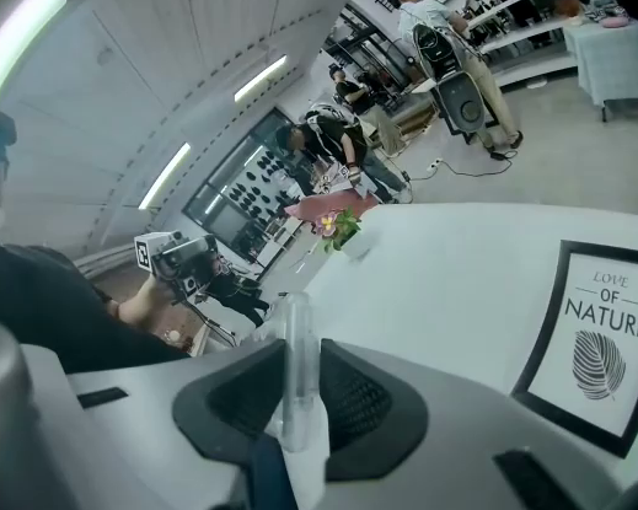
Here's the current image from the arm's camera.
Is pixel (149, 141) set back farther from the camera than pixel (215, 89)? Return a boolean.
=> false
is pixel (414, 153) nearer to camera compared to pixel (219, 116)
Return a boolean.
=> true
I want to know how far pixel (350, 257) is from the camera.
=> 0.55 meters
Which is the far one, pixel (300, 250) or pixel (267, 253)?
=> pixel (267, 253)
In the actual world, pixel (149, 141) is how far from pixel (300, 250)?
=> 3.07 meters
